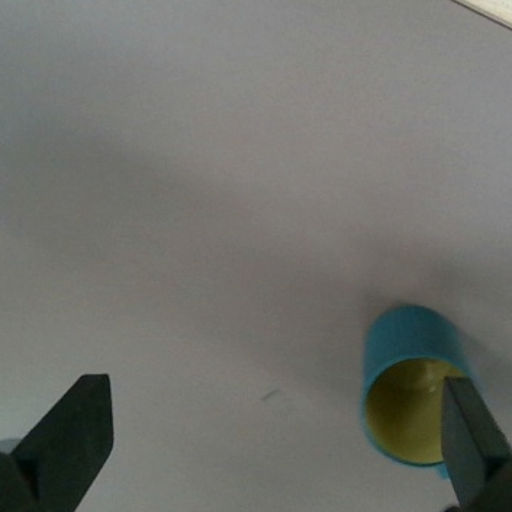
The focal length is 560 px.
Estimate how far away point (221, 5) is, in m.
0.428
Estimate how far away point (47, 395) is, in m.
0.500
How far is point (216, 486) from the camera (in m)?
0.500
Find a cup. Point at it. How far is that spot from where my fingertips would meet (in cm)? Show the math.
Where the fingertips would meet: pixel (276, 408), depth ≈ 16.4 cm
Cup: pixel (412, 343), depth ≈ 39.3 cm
Forward = object depth - fingertip depth = 39.3 - 16.4 = 22.9 cm
Right of the fingertips ≈ 8.1 cm
Down from the fingertips ≈ 4.1 cm
Total distance = sqrt(forward^2 + right^2 + down^2) = sqrt(22.9^2 + 8.1^2 + 4.1^2) = 24.6 cm
